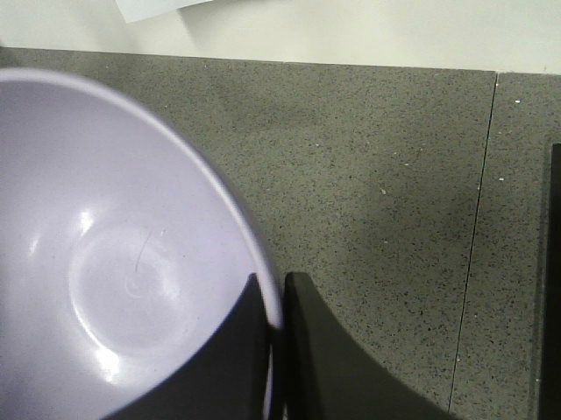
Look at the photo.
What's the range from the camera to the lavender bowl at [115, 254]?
Estimated at 15.8 cm.
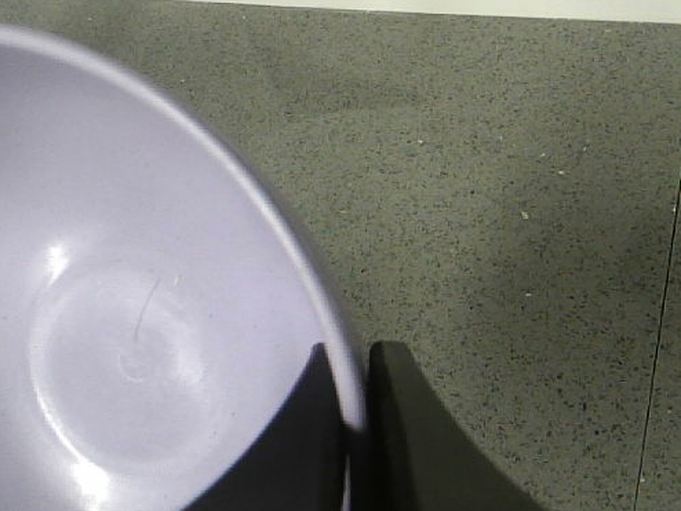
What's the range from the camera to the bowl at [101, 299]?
Estimated at 16.1 cm.
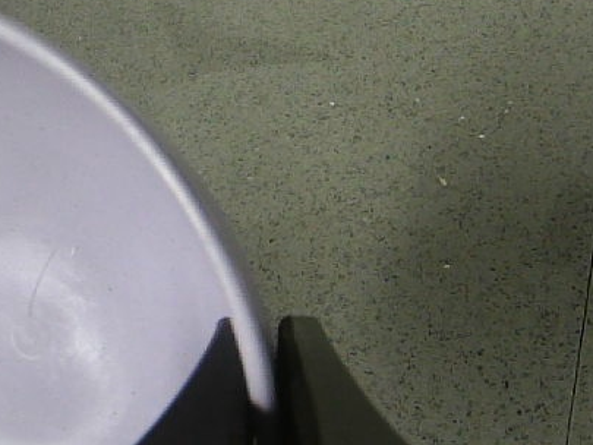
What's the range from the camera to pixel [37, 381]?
Estimated at 15.6 cm.
